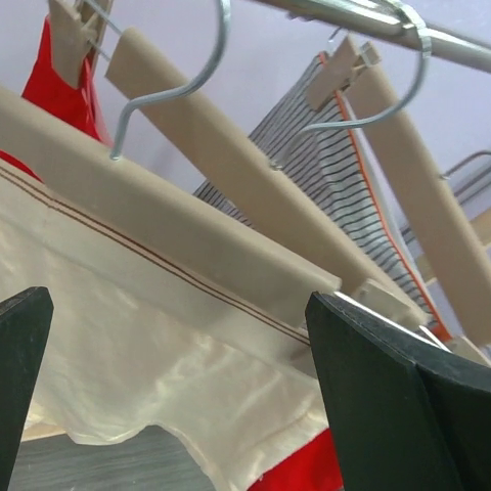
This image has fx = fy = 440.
If I tell the robot to shift its gripper rightward in the camera frame, will that help it reach the red underwear at (62, 97)? no
If you rotated this photo by 180 degrees, would the striped underwear at (333, 194) be the higher of the two, compared with the red underwear at (62, 97)? yes
If the next step is grabbing the striped underwear at (333, 194), which way, right or left in the camera image, should the gripper head? right
Suppose the picture is reflected across a vertical line. Would the red underwear at (62, 97) then sit to the right or left of the metal rail at (466, 46)? right
Seen from the camera, would moving leftward make the gripper's sideways miss of the metal rail at (466, 46) worse? yes
Suppose a cable pulls the striped underwear at (333, 194) and the metal rail at (466, 46) toward the lens at the same speed. Does the striped underwear at (333, 194) arrive first? no
